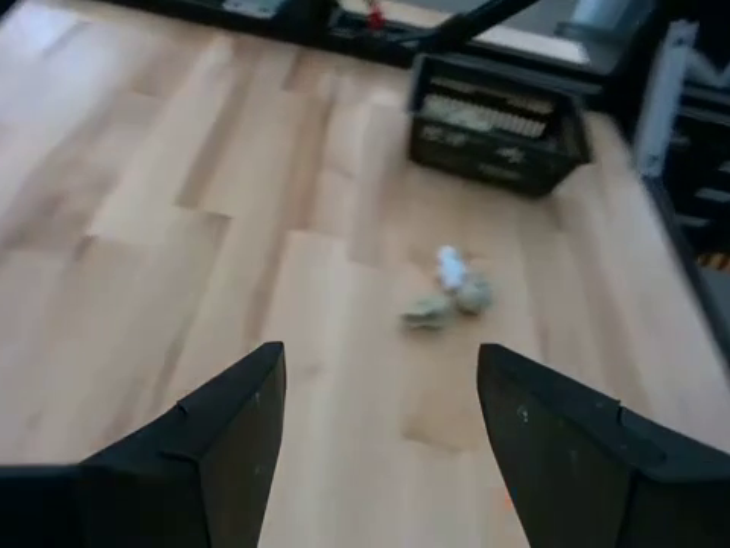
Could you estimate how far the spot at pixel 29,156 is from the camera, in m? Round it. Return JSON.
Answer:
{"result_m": 0.35}
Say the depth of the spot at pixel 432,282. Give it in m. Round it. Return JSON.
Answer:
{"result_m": 0.35}
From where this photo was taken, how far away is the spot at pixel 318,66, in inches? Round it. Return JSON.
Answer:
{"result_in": 20}
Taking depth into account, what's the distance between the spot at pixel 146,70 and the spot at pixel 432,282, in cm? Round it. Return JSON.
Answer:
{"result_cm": 33}
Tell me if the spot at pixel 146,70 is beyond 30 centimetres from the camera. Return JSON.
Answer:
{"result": true}
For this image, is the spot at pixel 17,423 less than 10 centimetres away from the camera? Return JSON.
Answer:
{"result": false}
